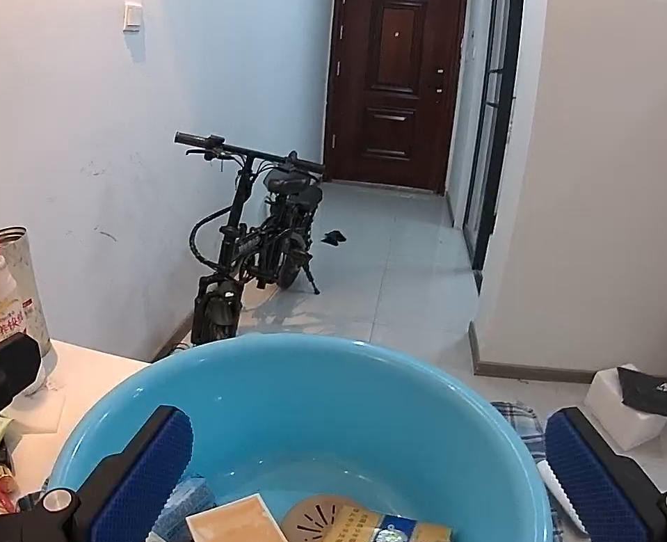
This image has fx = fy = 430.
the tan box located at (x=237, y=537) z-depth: 234 millimetres
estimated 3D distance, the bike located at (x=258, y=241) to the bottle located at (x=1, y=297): 1252 millimetres
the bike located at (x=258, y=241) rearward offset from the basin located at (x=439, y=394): 1298 millimetres
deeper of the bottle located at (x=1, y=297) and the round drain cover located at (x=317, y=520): the bottle
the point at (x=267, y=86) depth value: 2270 millimetres
